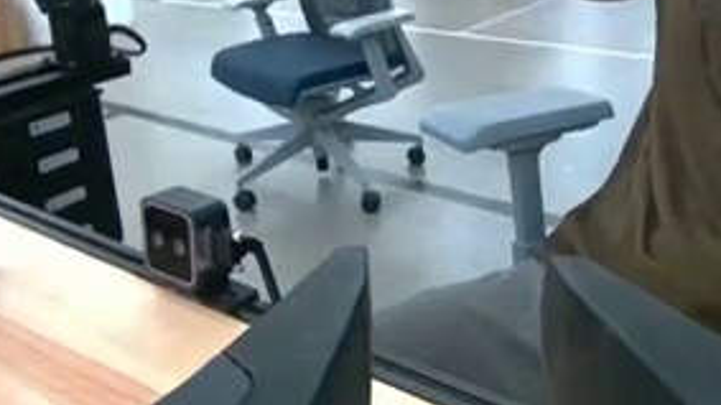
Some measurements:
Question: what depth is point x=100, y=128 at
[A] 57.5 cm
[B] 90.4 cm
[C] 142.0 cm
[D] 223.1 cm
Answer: B

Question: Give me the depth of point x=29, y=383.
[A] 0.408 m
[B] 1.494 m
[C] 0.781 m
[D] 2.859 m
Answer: A

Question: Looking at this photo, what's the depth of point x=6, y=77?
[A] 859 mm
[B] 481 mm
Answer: A

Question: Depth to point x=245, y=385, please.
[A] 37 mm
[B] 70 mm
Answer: B

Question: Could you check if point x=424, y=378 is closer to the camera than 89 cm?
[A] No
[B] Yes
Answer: B

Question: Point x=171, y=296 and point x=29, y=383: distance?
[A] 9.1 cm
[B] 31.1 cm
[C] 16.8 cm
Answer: A

